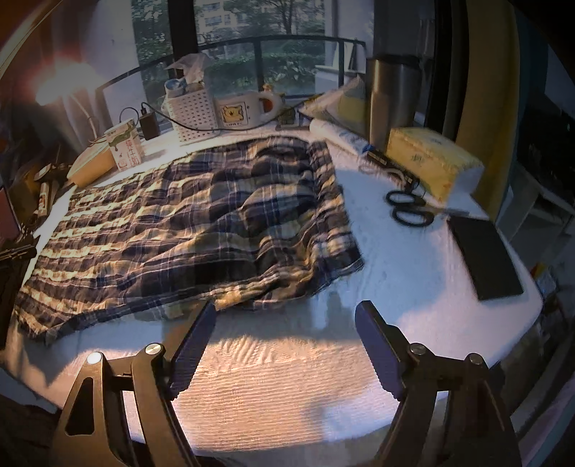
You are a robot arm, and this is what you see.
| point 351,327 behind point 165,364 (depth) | 77 mm |
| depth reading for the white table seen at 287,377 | 122 mm |
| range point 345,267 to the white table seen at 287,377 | 84 mm |
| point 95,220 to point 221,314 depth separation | 85 mm |
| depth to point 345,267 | 151 mm |
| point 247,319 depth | 151 mm |
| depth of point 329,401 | 109 mm |
